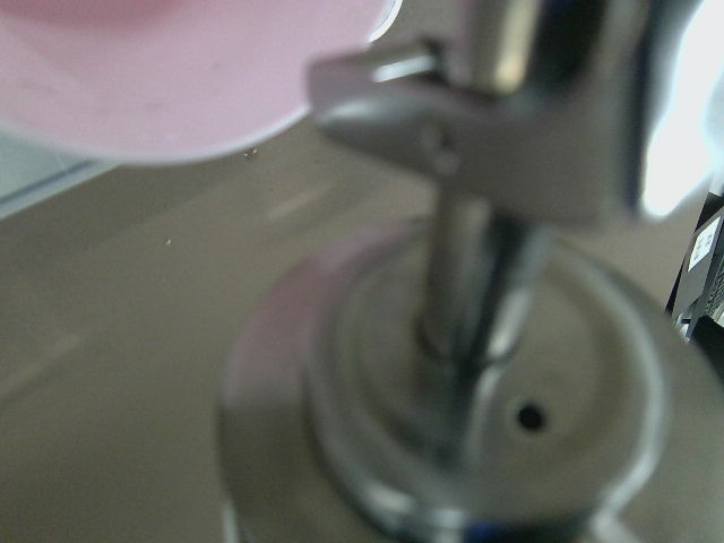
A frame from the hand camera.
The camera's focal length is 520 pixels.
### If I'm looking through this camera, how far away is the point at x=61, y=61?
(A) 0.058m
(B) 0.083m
(B)

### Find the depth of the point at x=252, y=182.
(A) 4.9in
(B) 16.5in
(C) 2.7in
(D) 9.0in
(D)

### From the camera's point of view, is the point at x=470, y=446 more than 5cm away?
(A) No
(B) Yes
(B)

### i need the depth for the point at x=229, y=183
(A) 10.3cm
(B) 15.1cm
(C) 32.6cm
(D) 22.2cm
(D)

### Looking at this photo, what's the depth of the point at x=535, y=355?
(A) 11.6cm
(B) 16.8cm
(A)

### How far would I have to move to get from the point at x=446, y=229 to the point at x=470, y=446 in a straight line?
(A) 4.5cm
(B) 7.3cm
(A)

